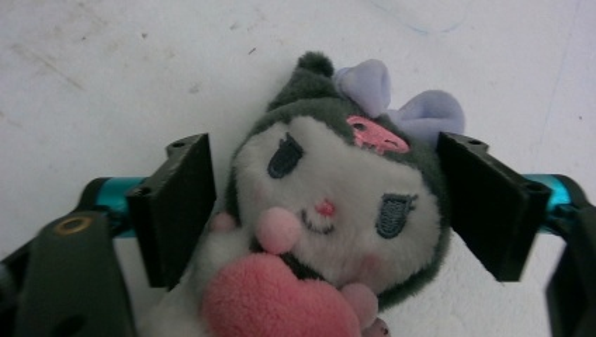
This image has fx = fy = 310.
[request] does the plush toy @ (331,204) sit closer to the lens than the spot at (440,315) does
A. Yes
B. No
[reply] A
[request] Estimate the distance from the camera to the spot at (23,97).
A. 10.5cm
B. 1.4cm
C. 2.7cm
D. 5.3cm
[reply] A
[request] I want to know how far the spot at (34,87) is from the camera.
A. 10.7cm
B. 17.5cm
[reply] A
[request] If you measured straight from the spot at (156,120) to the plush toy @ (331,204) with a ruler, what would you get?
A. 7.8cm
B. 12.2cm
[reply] A
